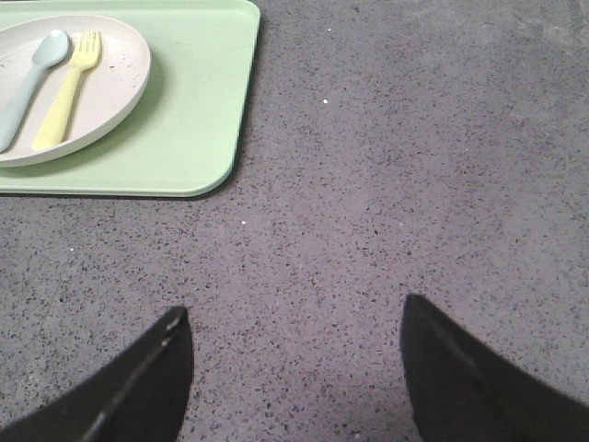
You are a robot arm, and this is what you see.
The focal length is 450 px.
For the fork at (86, 52) to stay on its side of the gripper but get farther away, must it move left or right in the camera's view?
a. left
b. right
Answer:
a.
Compared with the spot now at the image centre, does the plate at (111, 87) slip out of the picture earlier or later when the camera turns right?
a. earlier
b. later
Answer:
a.
If someone crossed the fork at (86, 52) over to the gripper's opposite side, would it move right or left as seen by the camera?
a. left
b. right
Answer:
b.
